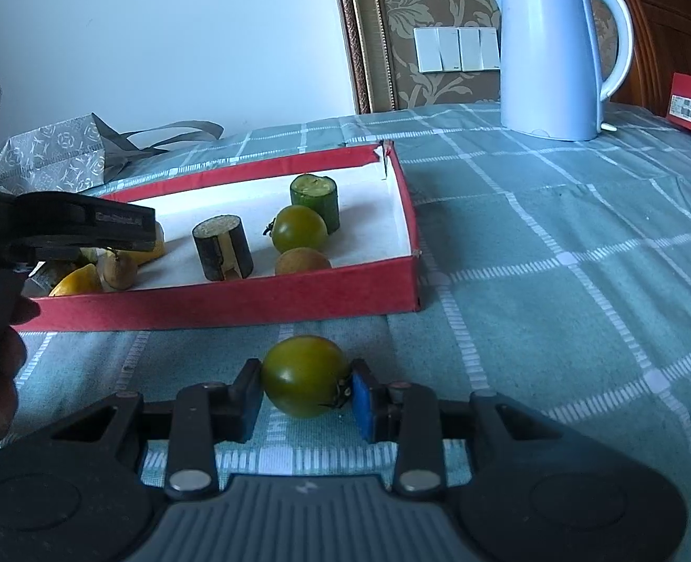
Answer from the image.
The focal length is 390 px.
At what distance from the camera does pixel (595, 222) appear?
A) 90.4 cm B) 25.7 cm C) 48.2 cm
B
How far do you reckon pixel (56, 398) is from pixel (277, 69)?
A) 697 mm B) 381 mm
A
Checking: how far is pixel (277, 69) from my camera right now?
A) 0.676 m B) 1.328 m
A
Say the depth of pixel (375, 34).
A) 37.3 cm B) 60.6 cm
B
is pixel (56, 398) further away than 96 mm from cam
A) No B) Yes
B
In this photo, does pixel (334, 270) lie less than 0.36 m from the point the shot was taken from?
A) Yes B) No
A
